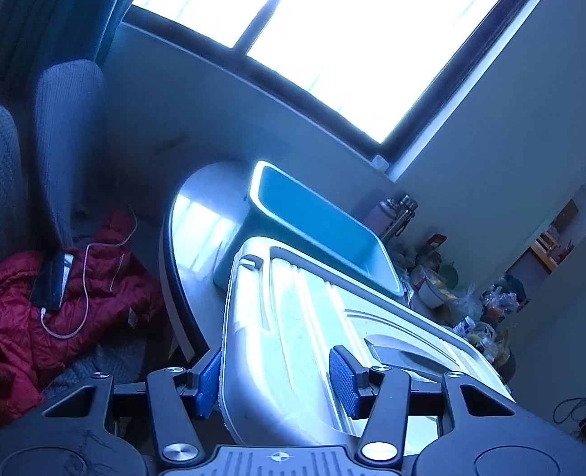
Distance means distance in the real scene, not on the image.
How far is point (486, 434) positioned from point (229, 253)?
1.721ft

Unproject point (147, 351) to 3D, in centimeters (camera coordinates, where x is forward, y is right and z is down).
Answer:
(70.8, -34.5, 26.2)

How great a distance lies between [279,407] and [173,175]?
1202mm

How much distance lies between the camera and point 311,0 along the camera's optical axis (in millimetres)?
1038

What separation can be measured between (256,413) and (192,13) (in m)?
1.326

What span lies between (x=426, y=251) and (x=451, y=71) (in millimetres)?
795

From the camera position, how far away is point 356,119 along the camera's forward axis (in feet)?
4.358

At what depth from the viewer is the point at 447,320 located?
1.126 meters

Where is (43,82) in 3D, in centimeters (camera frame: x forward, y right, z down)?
(52.1, -52.7, -35.5)

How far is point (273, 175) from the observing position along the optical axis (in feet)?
2.223

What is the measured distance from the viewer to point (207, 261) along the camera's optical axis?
2.004ft

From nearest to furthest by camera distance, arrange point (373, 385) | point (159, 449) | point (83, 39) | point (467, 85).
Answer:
point (159, 449) < point (373, 385) < point (83, 39) < point (467, 85)

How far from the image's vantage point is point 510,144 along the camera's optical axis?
1195mm

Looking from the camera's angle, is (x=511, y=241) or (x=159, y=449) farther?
(x=511, y=241)

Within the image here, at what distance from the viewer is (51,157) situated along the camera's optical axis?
61.7cm

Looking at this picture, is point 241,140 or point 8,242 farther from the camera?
point 241,140

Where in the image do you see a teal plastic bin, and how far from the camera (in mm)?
(313, 223), 730 mm

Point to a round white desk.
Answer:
(196, 223)

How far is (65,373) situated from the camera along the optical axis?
53.3 cm

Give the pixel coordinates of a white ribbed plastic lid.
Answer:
(308,322)
